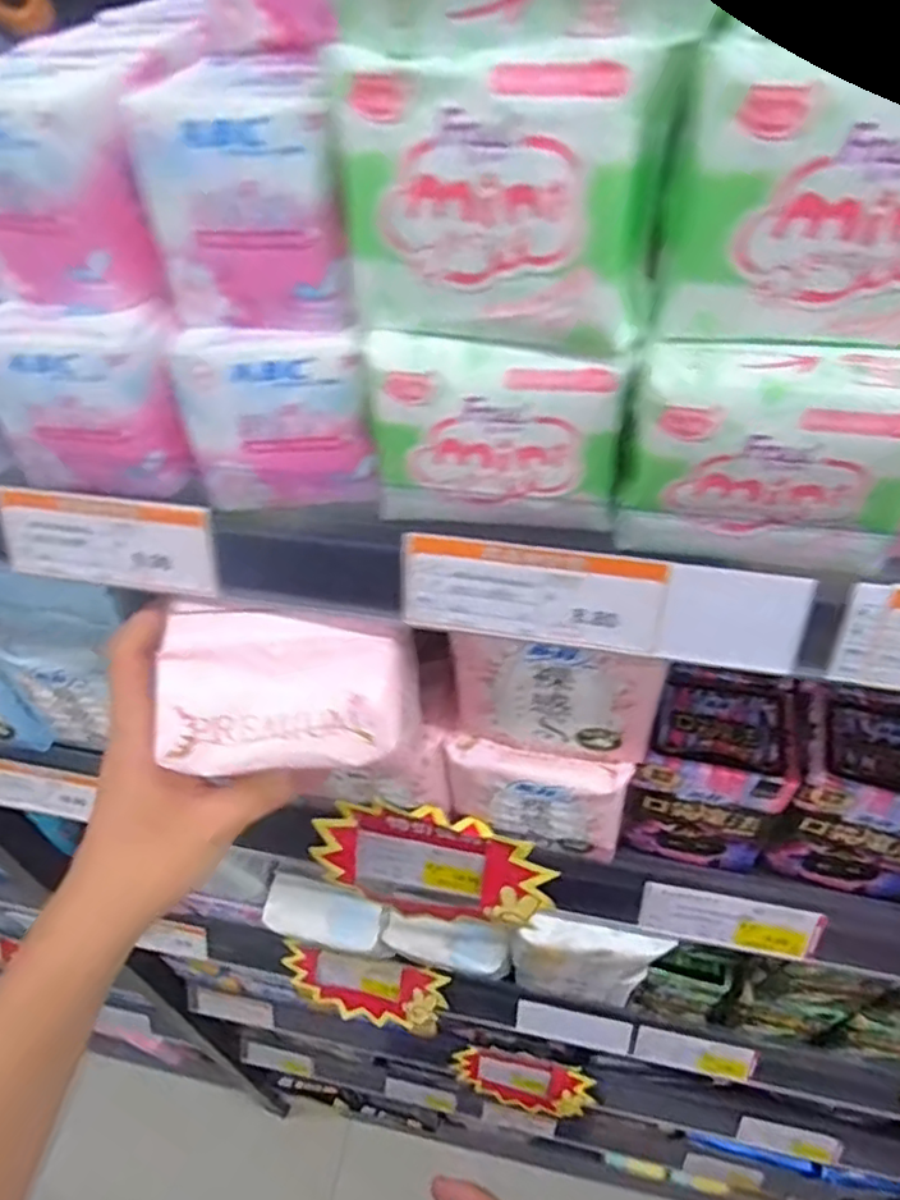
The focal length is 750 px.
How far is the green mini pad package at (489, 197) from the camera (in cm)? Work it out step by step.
Edge pixels: (328, 70), (688, 70)
True size ~ 10.4 cm
Size in the image = 688 - 328 = 360 px
Distance from the camera = focal length * true size / size in the image = 750 * 10.4 / 360 = 21.7 cm
